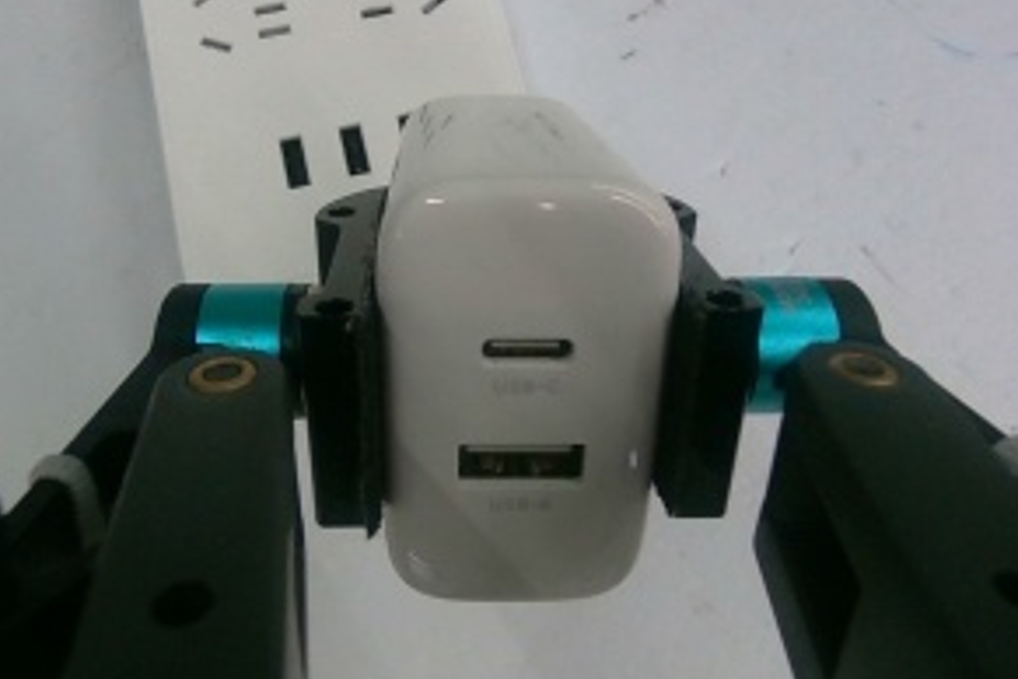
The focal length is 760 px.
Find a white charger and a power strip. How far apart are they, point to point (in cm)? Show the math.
White charger: at (526, 260), depth: about 7.9 cm
Power strip: at (320, 1), depth: about 18.6 cm
Difference across the image: about 7.8 cm
Depth difference = 18.6 - 7.9 = 10.7 cm
Total distance = sqrt(difference across the image^2 + depth difference^2) = sqrt(7.8^2 + 10.7^2) = 13.2 cm
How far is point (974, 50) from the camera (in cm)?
22.3
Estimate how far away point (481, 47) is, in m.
0.184
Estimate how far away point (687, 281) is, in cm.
8.8
